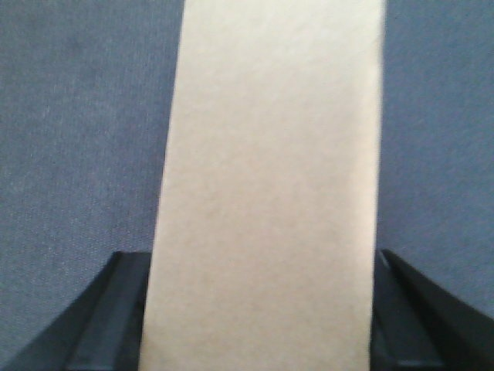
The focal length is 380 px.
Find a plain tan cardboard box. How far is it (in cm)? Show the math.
Pixel: (261, 282)
Endpoints: (164, 180), (375, 191)
Span in the image = √((375 − 164)² + (191 − 180)²) = 211 px
Physical span ≈ 4.6 cm
Depth = focal length × physical span / span in the image = 380 × 4.6 / 211 = 8.3 cm
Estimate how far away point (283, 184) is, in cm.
8.3
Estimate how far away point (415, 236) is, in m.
0.244
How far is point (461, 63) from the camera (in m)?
0.261
